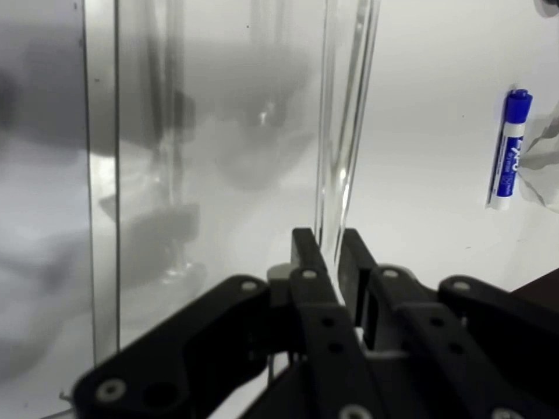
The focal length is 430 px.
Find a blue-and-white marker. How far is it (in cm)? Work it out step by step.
Position in the image: (508, 151)
Edge pixels: (496, 208), (520, 88)
Apparent size = √((520 - 496)² + (208 - 88)²) = 122 px
Actual size ≈ 11.8 cm
Distance from the camera = focal length × actual size / apparent size = 430 × 11.8 / 122 = 41.6 cm
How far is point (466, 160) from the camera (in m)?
0.382
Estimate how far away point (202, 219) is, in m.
0.241
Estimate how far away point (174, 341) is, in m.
0.097
